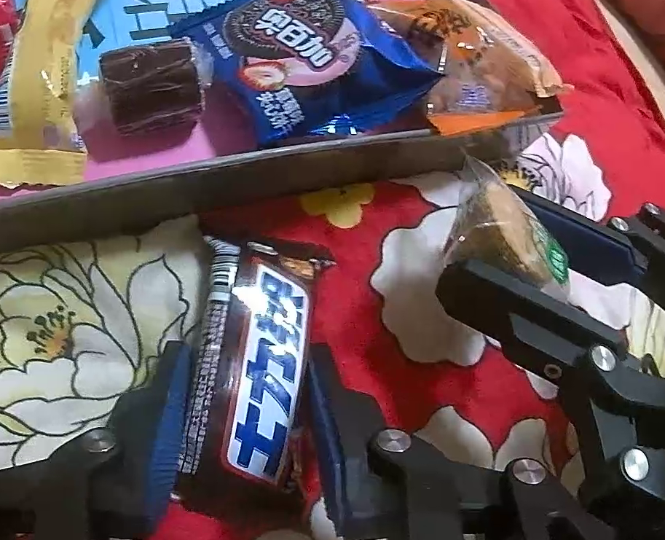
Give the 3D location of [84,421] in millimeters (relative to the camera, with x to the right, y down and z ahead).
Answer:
(-62, 41, 100)

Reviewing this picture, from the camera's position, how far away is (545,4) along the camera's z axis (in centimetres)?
29.9

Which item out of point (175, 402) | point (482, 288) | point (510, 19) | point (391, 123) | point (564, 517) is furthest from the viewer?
point (510, 19)

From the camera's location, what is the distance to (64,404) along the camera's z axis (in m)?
0.099

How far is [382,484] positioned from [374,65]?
0.363 feet

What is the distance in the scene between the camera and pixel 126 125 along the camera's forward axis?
0.114 meters

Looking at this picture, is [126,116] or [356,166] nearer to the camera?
[126,116]

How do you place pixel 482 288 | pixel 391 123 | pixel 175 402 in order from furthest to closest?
pixel 391 123 > pixel 482 288 > pixel 175 402

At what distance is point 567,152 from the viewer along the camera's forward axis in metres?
0.210

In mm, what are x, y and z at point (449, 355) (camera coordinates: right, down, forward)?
(41, 29, 149)

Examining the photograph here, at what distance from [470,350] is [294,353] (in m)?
0.071

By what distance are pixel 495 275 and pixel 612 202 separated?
6.27 inches

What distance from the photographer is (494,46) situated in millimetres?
160

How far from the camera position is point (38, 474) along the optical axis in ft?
0.209

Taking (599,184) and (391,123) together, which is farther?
(599,184)

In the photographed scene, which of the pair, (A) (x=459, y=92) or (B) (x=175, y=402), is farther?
(A) (x=459, y=92)

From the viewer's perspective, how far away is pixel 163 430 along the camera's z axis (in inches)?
3.19

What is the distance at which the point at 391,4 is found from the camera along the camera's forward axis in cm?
14.9

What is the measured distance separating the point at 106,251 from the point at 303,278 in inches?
2.18

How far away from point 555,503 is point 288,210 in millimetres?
111

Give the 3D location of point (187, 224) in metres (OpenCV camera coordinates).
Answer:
(-0.042, -0.013, 0.125)

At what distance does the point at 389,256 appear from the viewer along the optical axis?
15.2cm

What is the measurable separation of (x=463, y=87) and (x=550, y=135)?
99 mm
